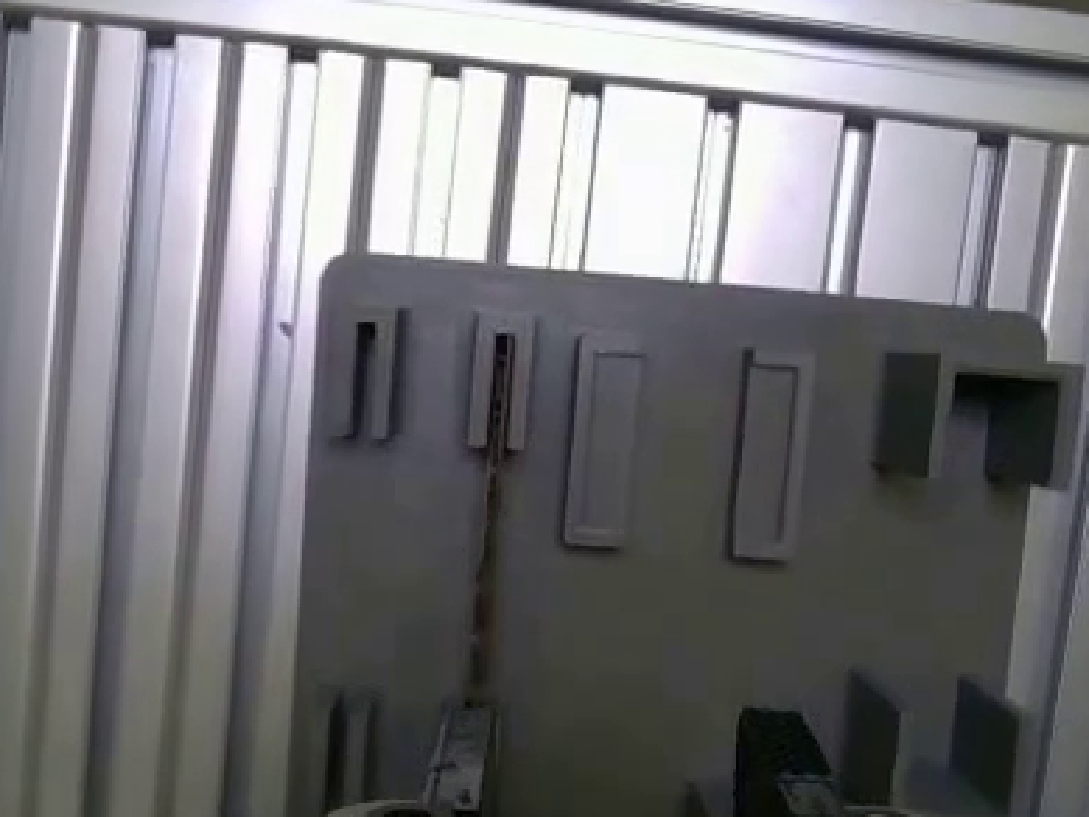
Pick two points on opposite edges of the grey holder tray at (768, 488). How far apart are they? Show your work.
True size ≈ 20.4 cm
Edges: (301, 617), (1003, 679)
Apparent size = √((1003 − 301)² + (679 − 617)²) = 705 px
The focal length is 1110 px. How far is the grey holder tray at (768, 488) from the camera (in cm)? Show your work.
Distance = focal length × true size / apparent size = 1110 × 20.4 / 705 = 32.1 cm
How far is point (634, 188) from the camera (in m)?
0.31
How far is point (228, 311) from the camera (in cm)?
31.1
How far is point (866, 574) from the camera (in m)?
0.32
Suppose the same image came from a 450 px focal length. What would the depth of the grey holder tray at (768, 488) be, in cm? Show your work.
Distance = focal length × true size / apparent size = 450 × 20.4 / 705 = 13.0 cm
